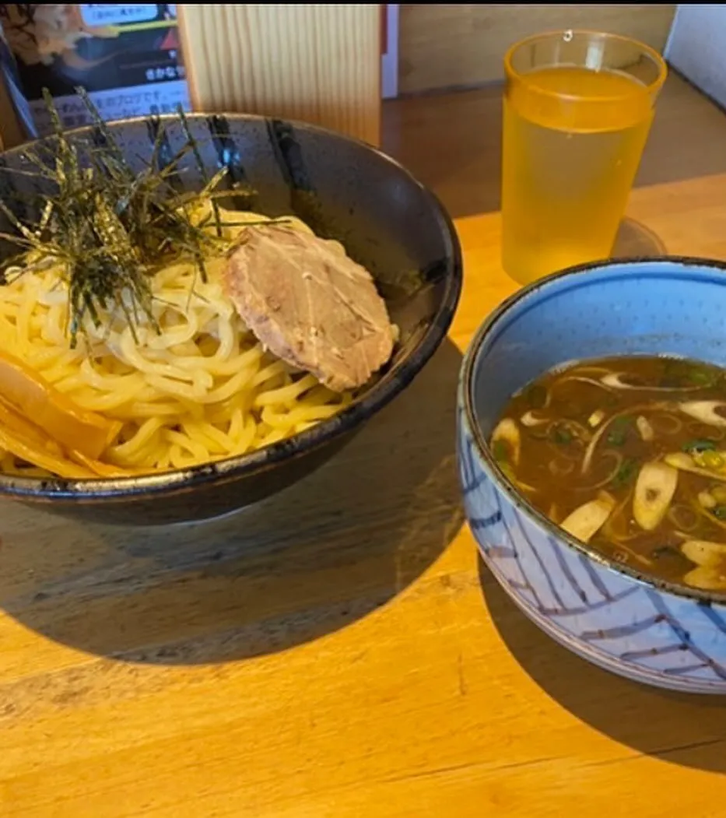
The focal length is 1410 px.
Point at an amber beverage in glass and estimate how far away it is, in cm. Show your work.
Position in the image: (570, 146)
Endpoints: (538, 276), (600, 33)
Apparent span = sqrt((600 - 538)**2 + (276 - 33)**2) = 251 px
Physical span ~ 10.8 cm
Depth = focal length * physical span / apparent span = 1410 * 10.8 / 251 = 60.7 cm
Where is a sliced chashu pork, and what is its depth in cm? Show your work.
Position in the image: (310, 304)
Endpoints: (242, 243), (380, 368)
Apparent span = sqrt((380 - 242)**2 + (368 - 243)**2) = 186 px
Physical span ~ 6.9 cm
Depth = focal length * physical span / apparent span = 1410 * 6.9 / 186 = 52.3 cm
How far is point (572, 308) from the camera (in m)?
0.514
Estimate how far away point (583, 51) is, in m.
0.617
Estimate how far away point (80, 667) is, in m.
0.489
